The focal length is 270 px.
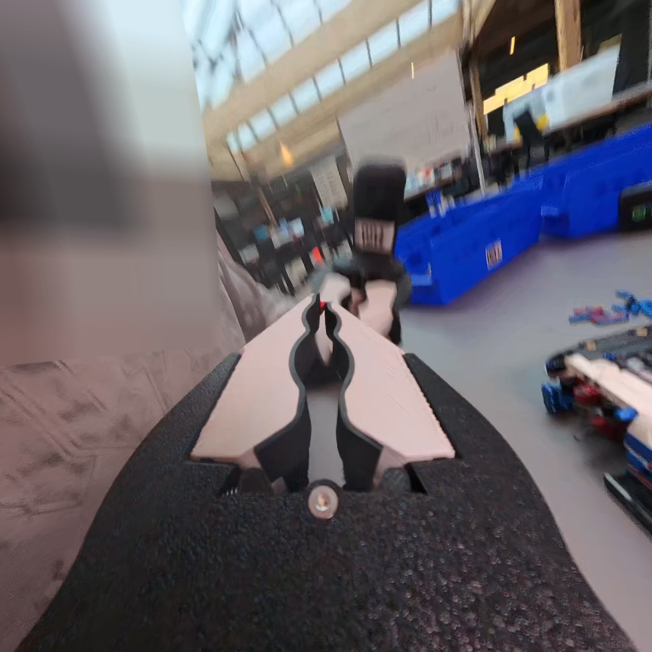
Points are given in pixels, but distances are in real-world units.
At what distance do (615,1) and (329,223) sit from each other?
16.594ft

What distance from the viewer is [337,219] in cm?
491.4

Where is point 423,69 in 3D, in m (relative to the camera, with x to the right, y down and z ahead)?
(0.692, -1.822, 1.945)

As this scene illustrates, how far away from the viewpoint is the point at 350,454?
75mm

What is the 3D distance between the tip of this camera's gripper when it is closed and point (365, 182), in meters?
0.141

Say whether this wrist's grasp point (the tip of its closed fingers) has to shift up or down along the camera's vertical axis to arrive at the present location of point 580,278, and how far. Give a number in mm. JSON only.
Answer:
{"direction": "up", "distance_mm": 47}

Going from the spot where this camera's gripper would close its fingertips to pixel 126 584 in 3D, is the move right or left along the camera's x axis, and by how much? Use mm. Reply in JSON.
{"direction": "left", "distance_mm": 31}

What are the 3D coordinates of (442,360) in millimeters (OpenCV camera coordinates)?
(139, 41, 326)

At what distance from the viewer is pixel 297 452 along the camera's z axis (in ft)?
0.238

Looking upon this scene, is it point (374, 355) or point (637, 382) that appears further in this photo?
point (637, 382)

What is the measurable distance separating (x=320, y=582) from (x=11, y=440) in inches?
8.79

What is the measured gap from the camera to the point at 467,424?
7.1 cm

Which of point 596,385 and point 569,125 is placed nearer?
point 596,385

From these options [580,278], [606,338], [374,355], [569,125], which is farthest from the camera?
[569,125]

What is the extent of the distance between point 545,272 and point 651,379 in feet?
1.014

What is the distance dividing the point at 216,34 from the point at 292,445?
21.850ft

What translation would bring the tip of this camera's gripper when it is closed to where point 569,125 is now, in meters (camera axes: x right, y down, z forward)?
(2.359, -1.926, 2.499)

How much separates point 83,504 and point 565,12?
6357 millimetres

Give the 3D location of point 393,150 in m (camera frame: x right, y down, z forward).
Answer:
(0.540, -1.401, 2.190)

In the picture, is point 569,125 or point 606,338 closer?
point 606,338

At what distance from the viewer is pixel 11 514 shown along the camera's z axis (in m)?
0.159

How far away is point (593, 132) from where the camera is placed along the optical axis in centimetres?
266.2

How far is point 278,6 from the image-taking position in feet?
14.440

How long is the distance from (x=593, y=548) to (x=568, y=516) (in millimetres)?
16

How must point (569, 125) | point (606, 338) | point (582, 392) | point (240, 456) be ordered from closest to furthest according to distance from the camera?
point (240, 456) < point (582, 392) < point (606, 338) < point (569, 125)

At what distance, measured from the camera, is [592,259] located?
38.7cm

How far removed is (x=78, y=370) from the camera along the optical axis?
0.198m
